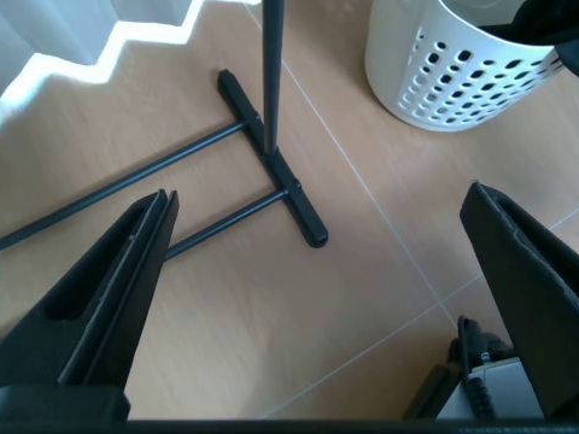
range the point at column 434, row 62 to the point at column 334, row 72 (centimetres) = 28
distance camera to the point at column 434, row 62 (centimetres) = 60
viewer distance to the point at column 469, row 105 (centimetres) = 68
the point at column 334, row 72 depth estimate (centimetres) = 84
the point at column 574, row 204 camera depth (centimetres) = 81
the point at column 191, row 132–the point at column 222, row 135 distance (centimetres) = 7
the point at column 255, row 109 camera range (centimetres) = 81
